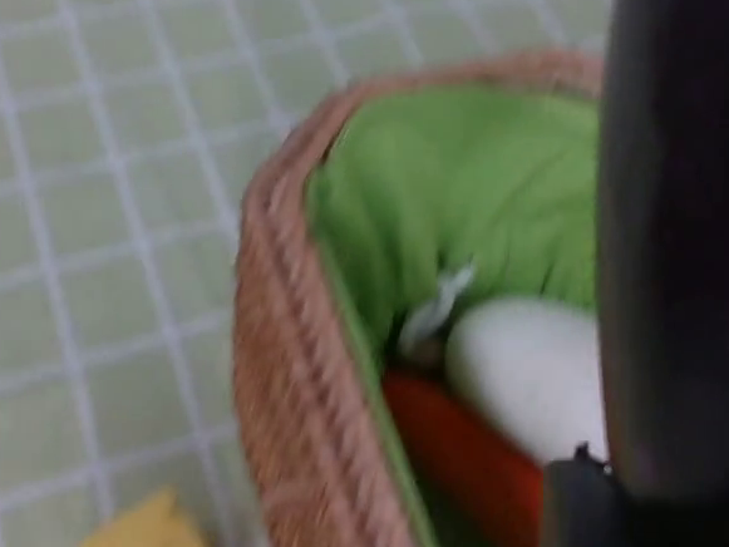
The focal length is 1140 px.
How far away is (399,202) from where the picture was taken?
1.268ft

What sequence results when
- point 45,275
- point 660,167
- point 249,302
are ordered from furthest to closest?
point 45,275 → point 249,302 → point 660,167

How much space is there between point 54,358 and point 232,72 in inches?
7.28

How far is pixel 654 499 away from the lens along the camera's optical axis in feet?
0.301

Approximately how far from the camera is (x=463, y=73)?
0.388 meters

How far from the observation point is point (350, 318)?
33.0cm

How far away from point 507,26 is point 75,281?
268mm

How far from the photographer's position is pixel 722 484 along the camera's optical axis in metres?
0.085

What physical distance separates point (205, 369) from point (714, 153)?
0.398 meters

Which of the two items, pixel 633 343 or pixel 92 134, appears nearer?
pixel 633 343

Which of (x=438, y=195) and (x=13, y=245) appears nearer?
(x=438, y=195)

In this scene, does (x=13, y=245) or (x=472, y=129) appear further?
(x=13, y=245)

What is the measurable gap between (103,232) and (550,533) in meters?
0.427

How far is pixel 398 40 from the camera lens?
0.592m

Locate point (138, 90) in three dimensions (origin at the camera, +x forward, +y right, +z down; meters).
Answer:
(0.558, -0.111, -0.090)

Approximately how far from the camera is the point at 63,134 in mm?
536

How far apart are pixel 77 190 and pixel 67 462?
0.140m

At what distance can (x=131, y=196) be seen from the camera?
51.6 cm

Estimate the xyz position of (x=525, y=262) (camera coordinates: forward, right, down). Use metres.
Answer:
(0.421, 0.059, -0.004)

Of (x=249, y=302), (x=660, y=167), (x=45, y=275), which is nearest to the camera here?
(x=660, y=167)

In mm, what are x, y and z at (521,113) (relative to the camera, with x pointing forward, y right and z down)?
(388, 53, -54)

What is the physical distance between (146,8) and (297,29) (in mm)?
81

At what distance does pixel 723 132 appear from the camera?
0.075m
